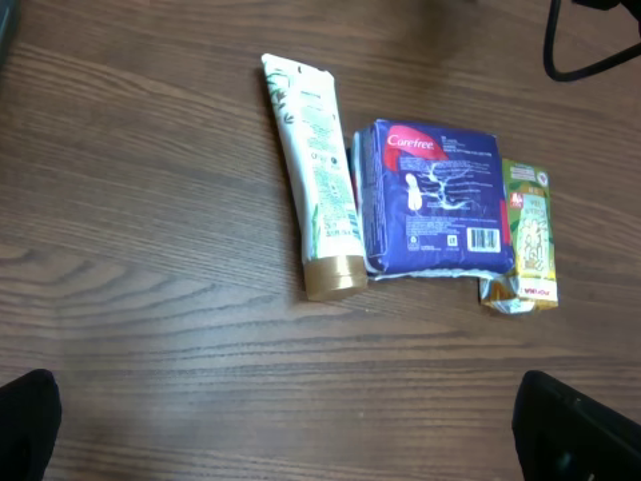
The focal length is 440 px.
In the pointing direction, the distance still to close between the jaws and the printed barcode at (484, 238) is 24.5 cm.
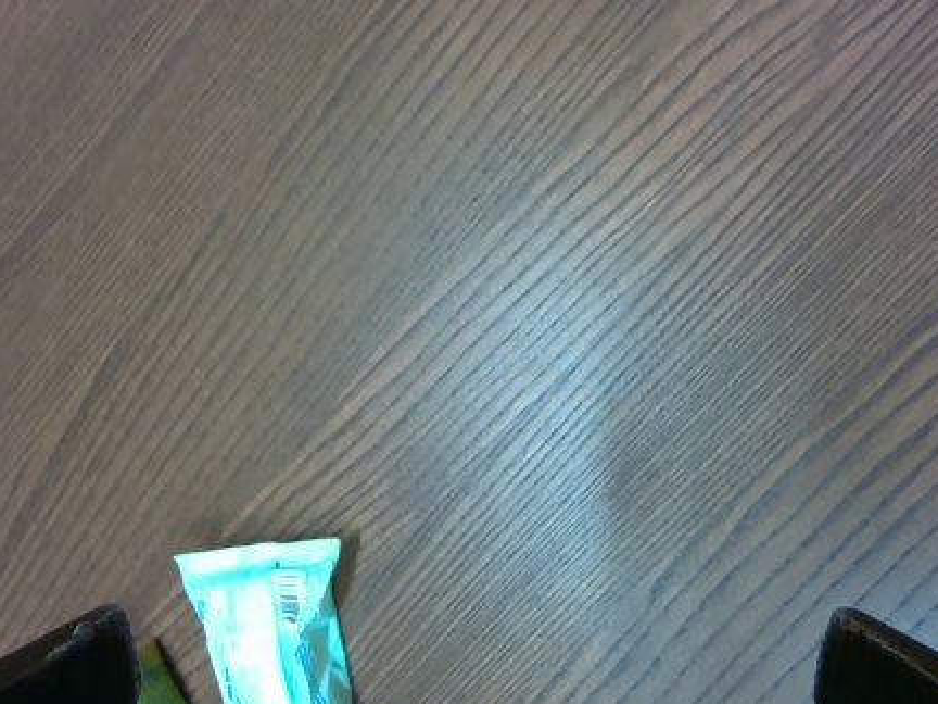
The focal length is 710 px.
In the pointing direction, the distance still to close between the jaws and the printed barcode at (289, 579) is 19.1 cm.
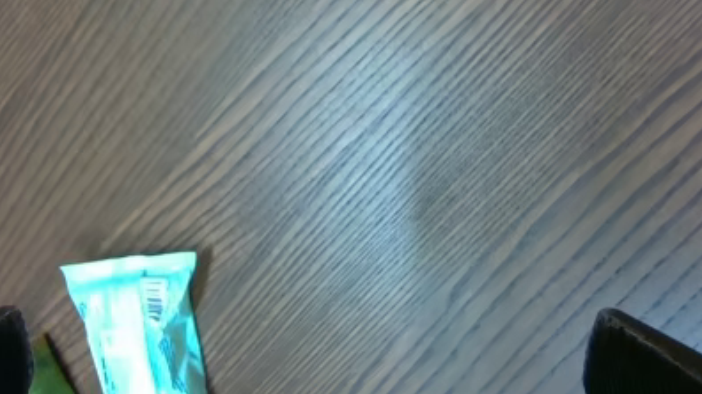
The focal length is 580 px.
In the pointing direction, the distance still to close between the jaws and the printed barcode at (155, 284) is 19.1 cm.
